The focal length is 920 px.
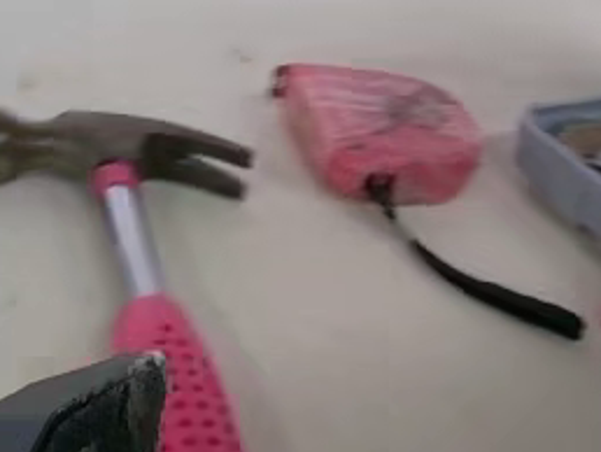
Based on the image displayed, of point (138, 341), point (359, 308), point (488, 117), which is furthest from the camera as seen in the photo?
point (488, 117)

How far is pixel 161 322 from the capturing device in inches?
7.68

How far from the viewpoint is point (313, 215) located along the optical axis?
0.836 feet

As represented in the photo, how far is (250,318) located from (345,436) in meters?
0.04

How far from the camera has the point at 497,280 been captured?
0.812ft

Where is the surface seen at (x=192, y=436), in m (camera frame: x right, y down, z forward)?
(-0.019, 0.039, 0.169)

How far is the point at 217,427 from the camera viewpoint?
172mm

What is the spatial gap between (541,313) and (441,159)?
0.200 ft

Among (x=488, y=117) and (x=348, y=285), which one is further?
(x=488, y=117)

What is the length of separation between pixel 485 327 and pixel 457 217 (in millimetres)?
47

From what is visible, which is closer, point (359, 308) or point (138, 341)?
point (138, 341)

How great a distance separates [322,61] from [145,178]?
0.362 ft

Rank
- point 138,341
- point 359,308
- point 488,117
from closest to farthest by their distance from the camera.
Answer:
point 138,341 < point 359,308 < point 488,117

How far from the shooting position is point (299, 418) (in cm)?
19.3

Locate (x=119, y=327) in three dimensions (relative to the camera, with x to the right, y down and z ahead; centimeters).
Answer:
(-3.8, 2.2, 19.9)

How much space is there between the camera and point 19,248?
0.709 feet

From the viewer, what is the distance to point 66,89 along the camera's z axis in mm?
280

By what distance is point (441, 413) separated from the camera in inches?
7.95

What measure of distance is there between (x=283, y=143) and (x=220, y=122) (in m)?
0.02

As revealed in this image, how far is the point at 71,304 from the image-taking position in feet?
0.67

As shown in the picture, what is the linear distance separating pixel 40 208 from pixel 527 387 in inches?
4.97

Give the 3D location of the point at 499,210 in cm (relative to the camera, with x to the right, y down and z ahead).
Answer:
(6.1, -0.4, 27.7)
